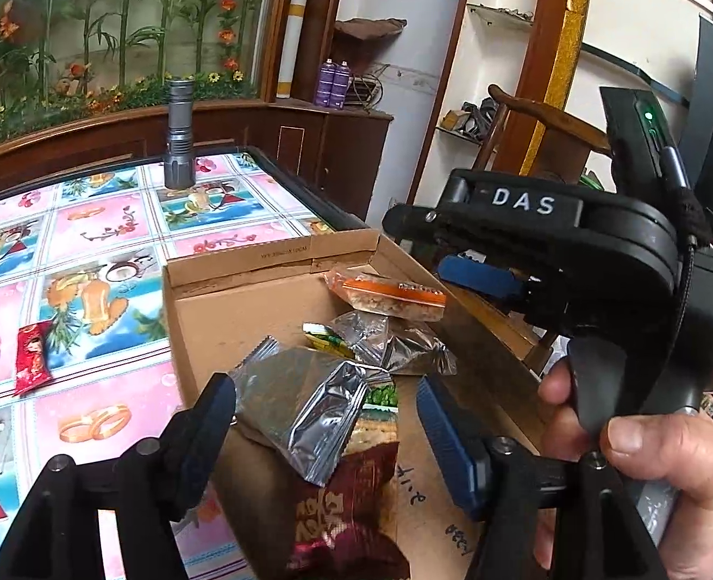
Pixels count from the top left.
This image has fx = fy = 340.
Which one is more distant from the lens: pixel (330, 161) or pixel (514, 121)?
Pixel (330, 161).
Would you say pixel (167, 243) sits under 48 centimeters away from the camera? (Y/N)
Y.
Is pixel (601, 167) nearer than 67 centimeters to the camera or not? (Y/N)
N.
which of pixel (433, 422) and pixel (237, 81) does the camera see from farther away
Pixel (237, 81).
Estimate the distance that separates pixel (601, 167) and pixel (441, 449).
125.6 centimeters.
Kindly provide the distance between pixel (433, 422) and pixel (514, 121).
119.5 centimeters.
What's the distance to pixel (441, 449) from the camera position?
8.5 centimeters.
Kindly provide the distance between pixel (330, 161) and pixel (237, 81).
55.2 centimeters.
